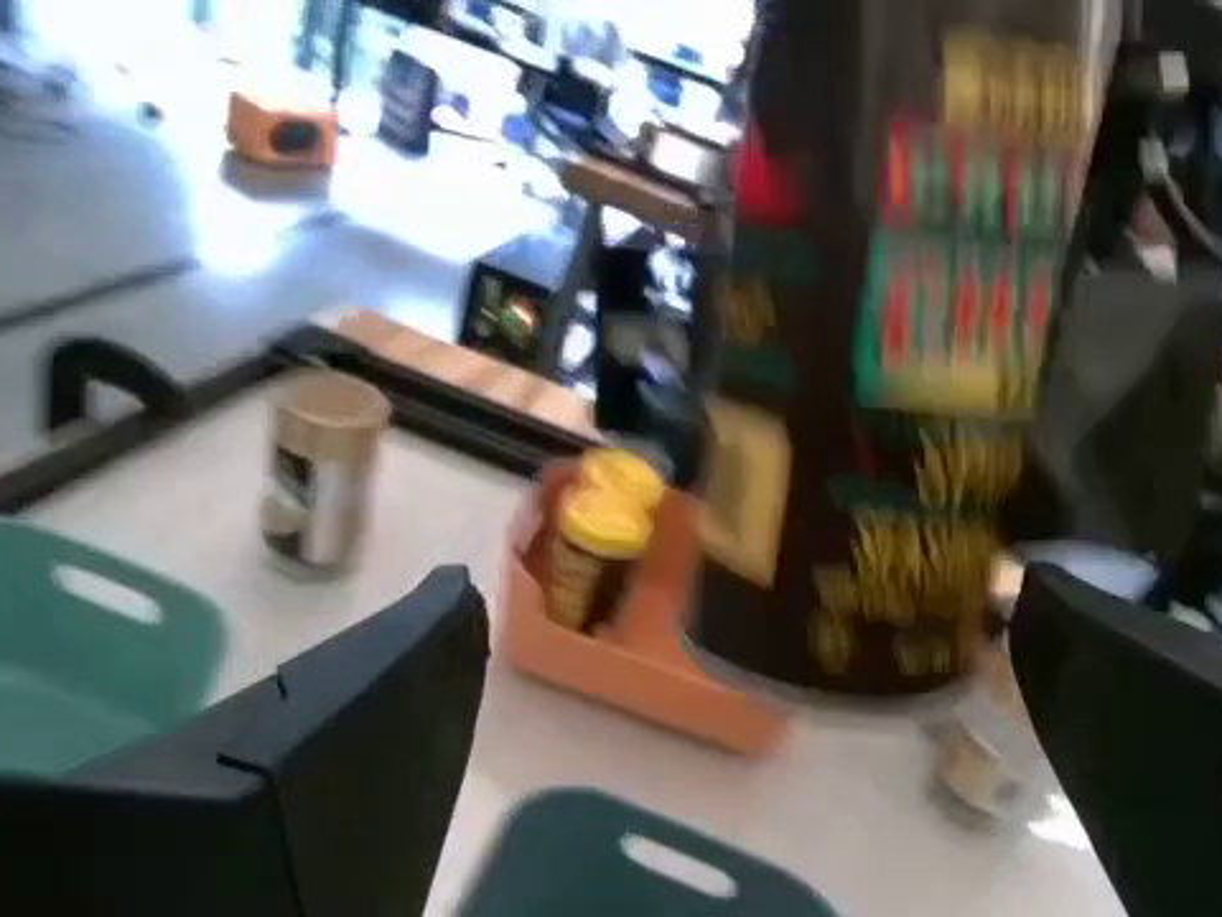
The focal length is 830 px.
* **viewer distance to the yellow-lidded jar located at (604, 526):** 44.5 centimetres
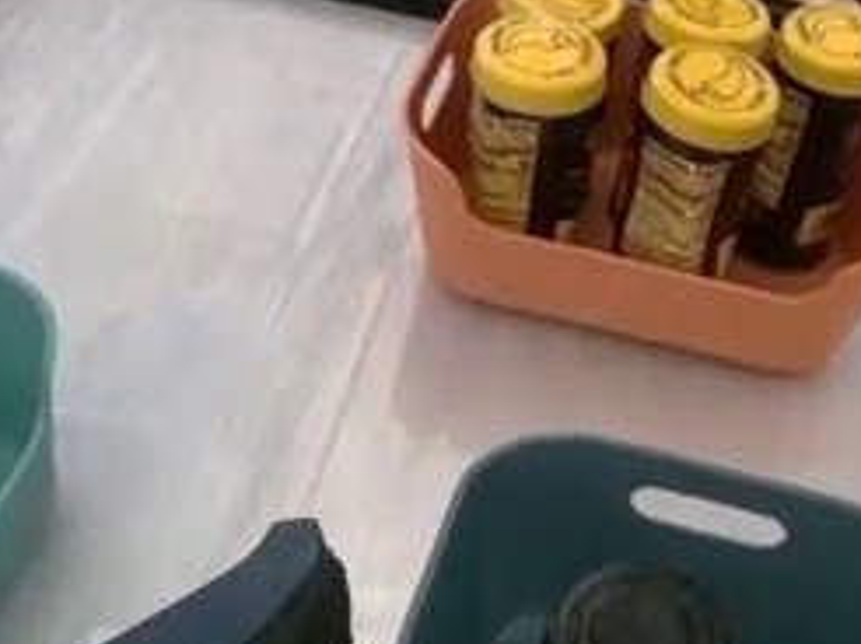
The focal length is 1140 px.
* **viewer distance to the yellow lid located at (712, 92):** 40.8 centimetres
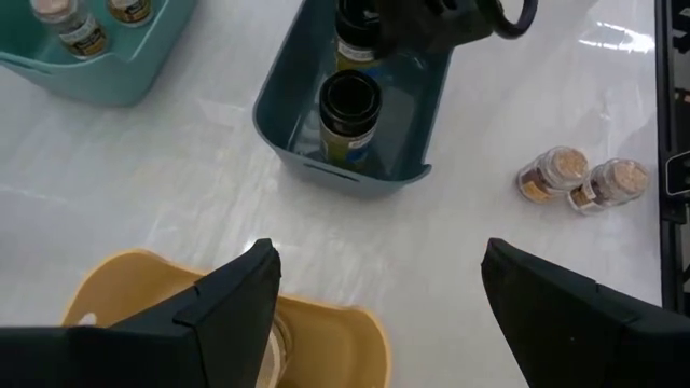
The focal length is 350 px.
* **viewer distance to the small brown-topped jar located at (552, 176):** 31.0 centimetres
